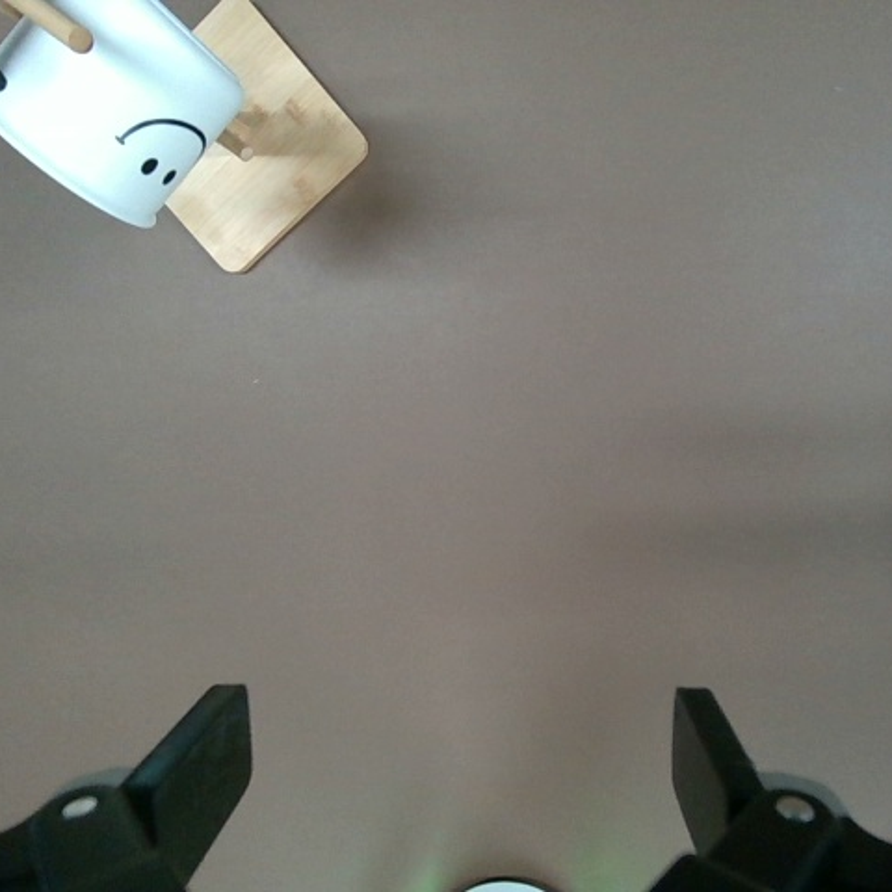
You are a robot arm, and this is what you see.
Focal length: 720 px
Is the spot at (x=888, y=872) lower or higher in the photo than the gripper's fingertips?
In the photo, the spot at (x=888, y=872) appears lower than the gripper's fingertips.
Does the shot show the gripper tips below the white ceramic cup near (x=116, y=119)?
Yes.
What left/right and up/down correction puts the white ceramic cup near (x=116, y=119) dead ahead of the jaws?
Translate 6.3 inches left and 7.6 inches up.
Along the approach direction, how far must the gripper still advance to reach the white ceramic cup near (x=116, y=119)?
6.3 inches along the approach axis.
